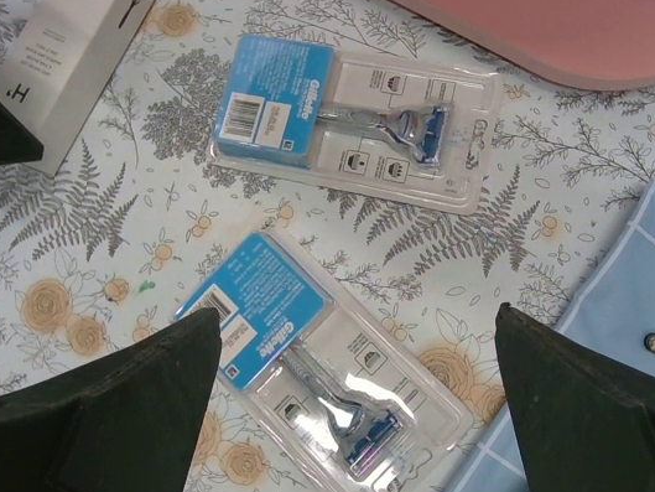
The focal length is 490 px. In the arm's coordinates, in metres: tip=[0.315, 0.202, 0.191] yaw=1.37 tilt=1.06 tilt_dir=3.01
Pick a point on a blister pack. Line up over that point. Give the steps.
Blister pack: pixel (346, 400)
Where the gripper would land: (396, 335)
Offset right in the picture ≈ -0.032 m
Offset up in the picture ≈ -0.041 m
Picture right, in the arm's axes = (cos(yaw), sin(yaw)) = (cos(1.37), sin(1.37)) = (0.199, 0.980)
Picture up, in the arm's axes = (-sin(yaw), cos(yaw)) = (-0.980, 0.199)
Move = offset right × picture right + offset up × picture up = -0.032 × (0.199, 0.980) + (-0.041) × (-0.980, 0.199) = (0.034, -0.040) m
Goal = tip + move = (0.315, 0.202) + (0.034, -0.040) = (0.349, 0.162) m
Length of the move = √(0.034² + (-0.040)²) = 0.052 m
Lined up already (within 0.02 m)? 0.052 ≥ 0.02, so no
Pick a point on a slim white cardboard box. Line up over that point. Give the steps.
Slim white cardboard box: pixel (52, 78)
Where the gripper would land: (396, 335)
Offset right in the picture ≈ -0.239 m
Offset up in the picture ≈ 0.179 m
Picture right, in the arm's axes = (cos(yaw), sin(yaw)) = (cos(1.37), sin(1.37)) = (0.199, 0.980)
Picture up, in the arm's axes = (-sin(yaw), cos(yaw)) = (-0.980, 0.199)
Move = offset right × picture right + offset up × picture up = -0.239 × (0.199, 0.980) + 0.179 × (-0.980, 0.199) = (-0.223, -0.199) m
Goal = tip + move = (0.315, 0.202) + (-0.223, -0.199) = (0.092, 0.003) m
Length of the move = √((-0.223)² + (-0.199)²) = 0.299 m
Lined up already (within 0.02 m)? 0.299 ≥ 0.02, so no
